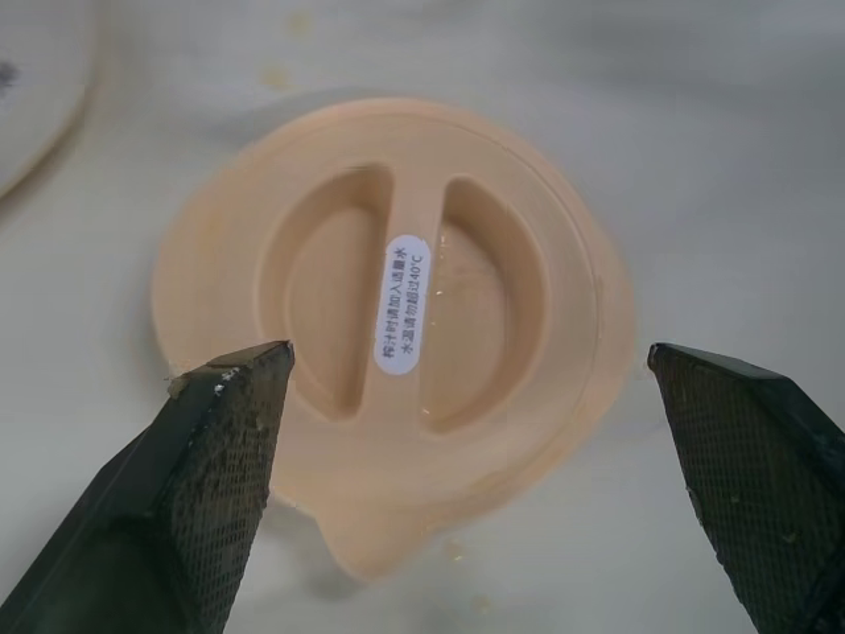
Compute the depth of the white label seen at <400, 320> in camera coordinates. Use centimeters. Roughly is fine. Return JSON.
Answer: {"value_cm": 14}
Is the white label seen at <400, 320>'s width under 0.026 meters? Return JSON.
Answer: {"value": true}
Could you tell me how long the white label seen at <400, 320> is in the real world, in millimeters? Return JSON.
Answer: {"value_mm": 40}
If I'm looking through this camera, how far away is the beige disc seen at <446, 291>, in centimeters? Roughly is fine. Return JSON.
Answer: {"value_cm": 17}
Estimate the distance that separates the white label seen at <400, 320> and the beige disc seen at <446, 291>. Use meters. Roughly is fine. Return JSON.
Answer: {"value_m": 0.03}
